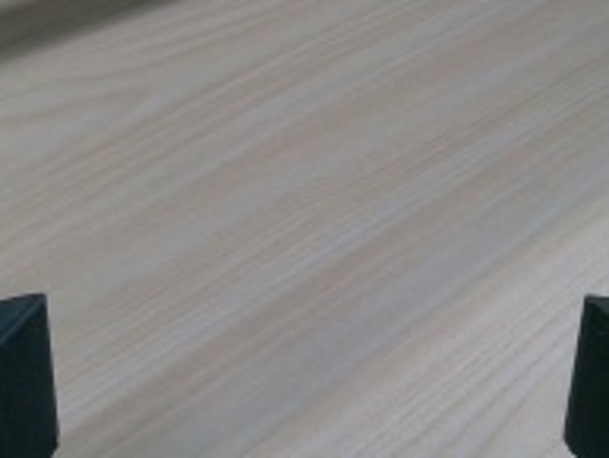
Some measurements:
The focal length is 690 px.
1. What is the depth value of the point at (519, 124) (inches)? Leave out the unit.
9.1
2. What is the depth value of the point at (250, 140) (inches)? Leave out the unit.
8.4
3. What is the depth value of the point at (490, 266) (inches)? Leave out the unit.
7.3
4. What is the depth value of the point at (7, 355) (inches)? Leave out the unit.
3.2
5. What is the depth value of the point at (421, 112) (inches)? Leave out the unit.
9.1
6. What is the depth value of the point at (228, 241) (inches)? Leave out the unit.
7.2
